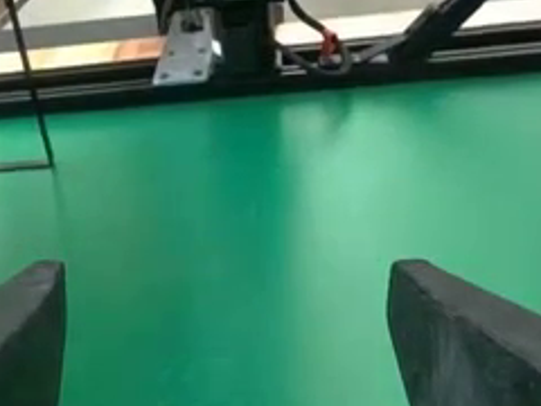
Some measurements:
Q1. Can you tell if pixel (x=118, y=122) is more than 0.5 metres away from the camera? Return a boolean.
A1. True

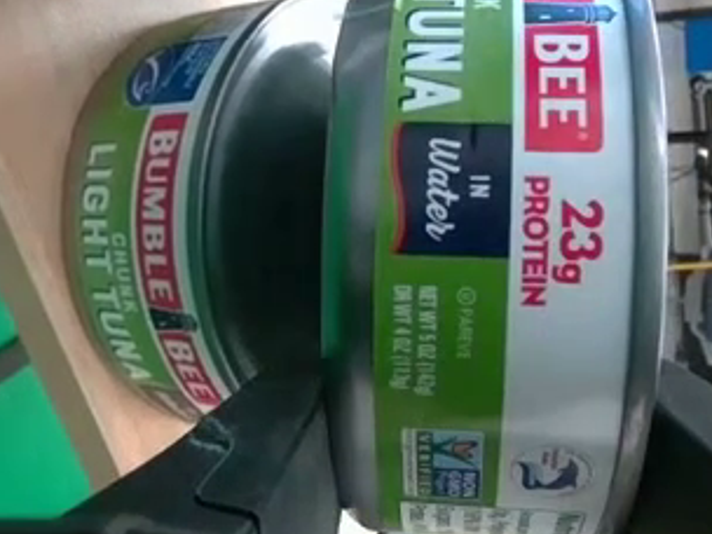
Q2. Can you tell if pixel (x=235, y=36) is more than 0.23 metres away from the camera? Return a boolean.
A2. False

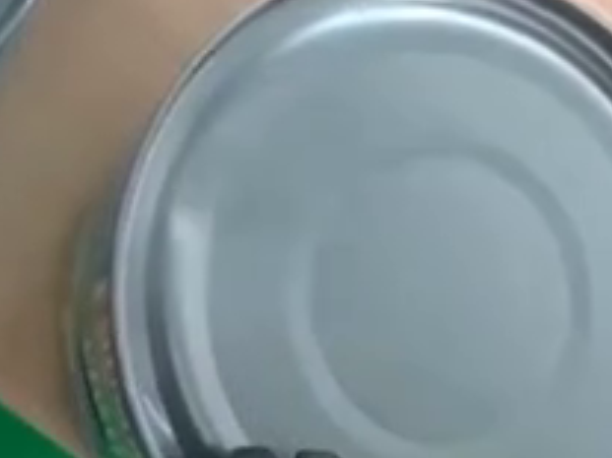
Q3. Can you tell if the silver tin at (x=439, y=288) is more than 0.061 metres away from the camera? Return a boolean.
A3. True

